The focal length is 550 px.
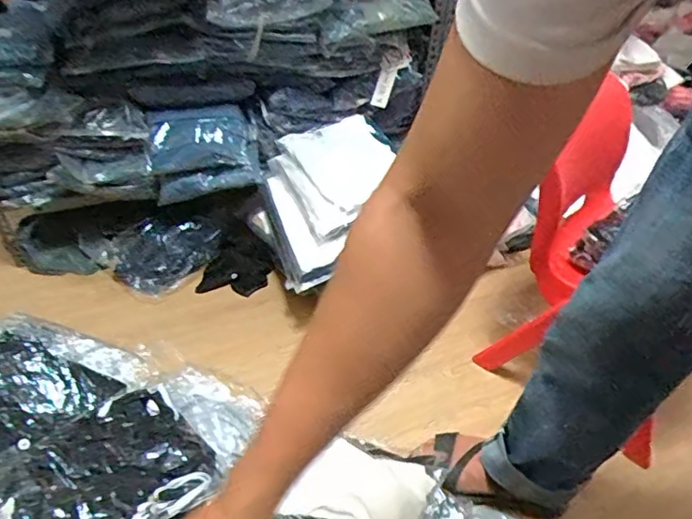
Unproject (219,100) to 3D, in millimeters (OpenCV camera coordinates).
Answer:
(-280, -350, 1214)

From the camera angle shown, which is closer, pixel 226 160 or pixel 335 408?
pixel 335 408

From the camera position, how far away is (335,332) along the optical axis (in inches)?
14.36

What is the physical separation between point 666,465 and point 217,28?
1.140 meters

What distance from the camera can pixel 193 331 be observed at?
1.173m

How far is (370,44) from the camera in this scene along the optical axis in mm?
1170

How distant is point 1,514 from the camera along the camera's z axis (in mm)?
558

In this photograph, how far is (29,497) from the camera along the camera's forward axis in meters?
0.577

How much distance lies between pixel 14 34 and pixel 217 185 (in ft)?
1.489

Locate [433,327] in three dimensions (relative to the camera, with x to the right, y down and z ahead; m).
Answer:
(0.058, 0.045, 0.370)

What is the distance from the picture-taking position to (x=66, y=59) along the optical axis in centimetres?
101.6

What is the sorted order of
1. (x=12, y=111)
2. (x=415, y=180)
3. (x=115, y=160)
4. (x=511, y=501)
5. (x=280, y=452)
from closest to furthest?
(x=415, y=180) < (x=280, y=452) < (x=511, y=501) < (x=12, y=111) < (x=115, y=160)

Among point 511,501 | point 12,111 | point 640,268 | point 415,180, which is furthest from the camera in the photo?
point 12,111

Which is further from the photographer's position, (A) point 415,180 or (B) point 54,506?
(B) point 54,506

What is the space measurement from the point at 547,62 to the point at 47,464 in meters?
0.645

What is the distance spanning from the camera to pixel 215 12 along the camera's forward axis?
1.014 meters

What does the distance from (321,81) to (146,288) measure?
23.27 inches

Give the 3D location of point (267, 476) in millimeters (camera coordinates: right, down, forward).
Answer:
(-52, 144, 366)

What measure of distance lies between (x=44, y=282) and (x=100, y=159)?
1.003 feet

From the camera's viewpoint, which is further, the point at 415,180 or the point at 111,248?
the point at 111,248

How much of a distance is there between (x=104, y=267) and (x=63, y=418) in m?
0.580

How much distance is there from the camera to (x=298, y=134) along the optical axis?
3.995 ft

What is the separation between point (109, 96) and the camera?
3.567 ft
